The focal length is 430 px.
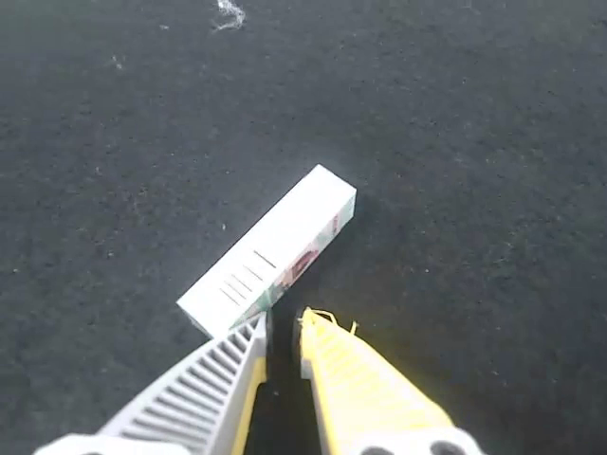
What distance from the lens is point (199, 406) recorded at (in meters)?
0.088

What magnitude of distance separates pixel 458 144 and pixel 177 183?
0.103m

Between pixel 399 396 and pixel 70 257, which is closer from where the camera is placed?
pixel 399 396

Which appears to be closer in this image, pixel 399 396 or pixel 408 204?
pixel 399 396

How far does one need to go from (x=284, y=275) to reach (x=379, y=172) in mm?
54

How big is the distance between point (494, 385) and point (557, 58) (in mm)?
131

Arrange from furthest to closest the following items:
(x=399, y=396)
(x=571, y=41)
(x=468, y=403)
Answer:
(x=571, y=41)
(x=468, y=403)
(x=399, y=396)

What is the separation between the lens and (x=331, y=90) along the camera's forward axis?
170mm

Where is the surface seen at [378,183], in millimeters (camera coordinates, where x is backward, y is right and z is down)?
(-153, 31, -14)

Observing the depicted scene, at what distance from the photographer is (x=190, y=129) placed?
0.164 metres

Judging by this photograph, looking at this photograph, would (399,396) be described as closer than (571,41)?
Yes

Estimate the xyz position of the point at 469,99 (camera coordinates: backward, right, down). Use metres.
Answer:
(-0.166, 0.068, -0.048)

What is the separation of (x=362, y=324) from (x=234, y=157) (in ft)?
0.245

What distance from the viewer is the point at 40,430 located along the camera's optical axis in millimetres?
125

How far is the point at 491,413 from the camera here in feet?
0.409

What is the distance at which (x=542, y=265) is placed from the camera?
0.141 metres

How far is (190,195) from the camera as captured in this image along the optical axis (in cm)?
15.3

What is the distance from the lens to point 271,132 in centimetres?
16.3

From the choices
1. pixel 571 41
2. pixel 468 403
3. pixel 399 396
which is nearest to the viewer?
pixel 399 396

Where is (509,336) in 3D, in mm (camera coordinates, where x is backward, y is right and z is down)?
(-133, 66, 35)

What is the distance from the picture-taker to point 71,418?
0.415 feet

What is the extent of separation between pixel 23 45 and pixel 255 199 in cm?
12.5

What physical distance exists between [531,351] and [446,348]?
26 mm
